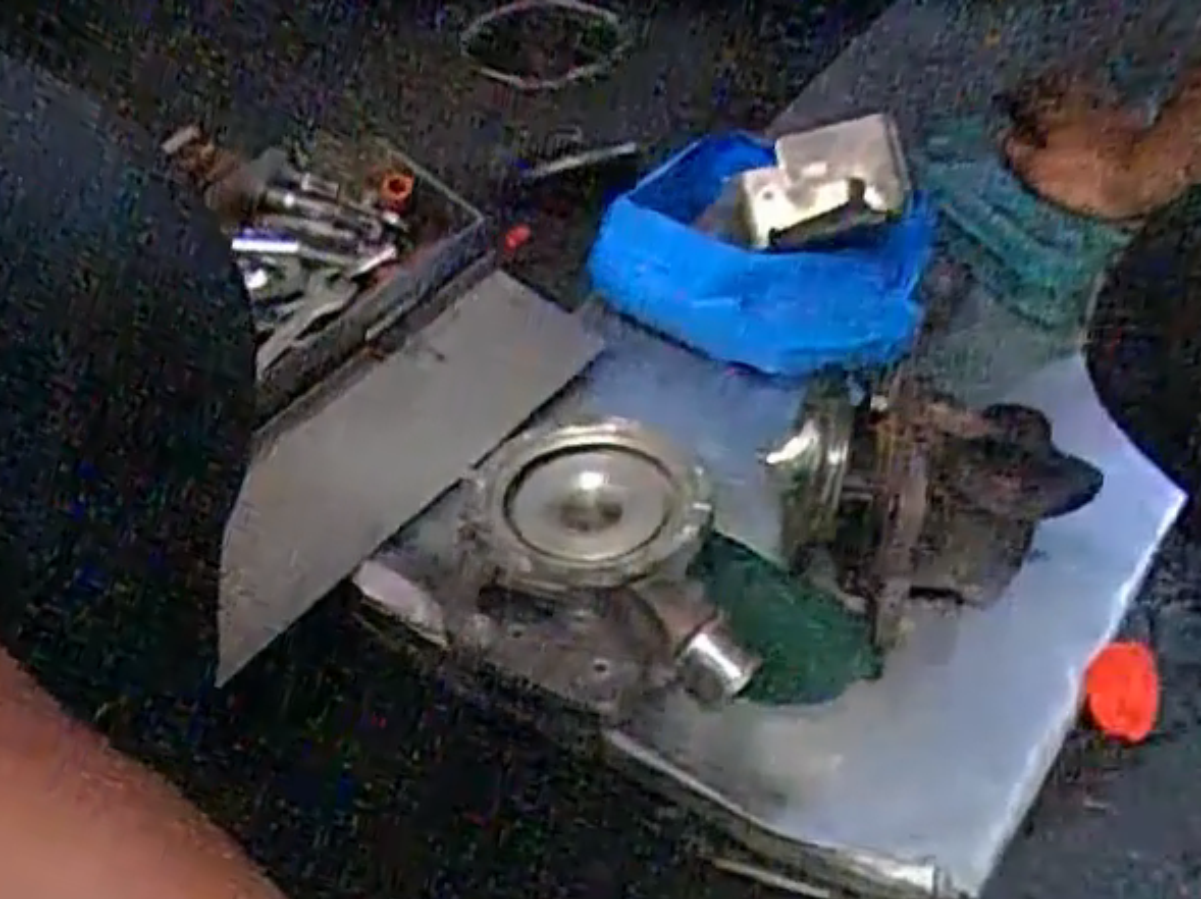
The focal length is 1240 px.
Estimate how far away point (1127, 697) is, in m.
0.655
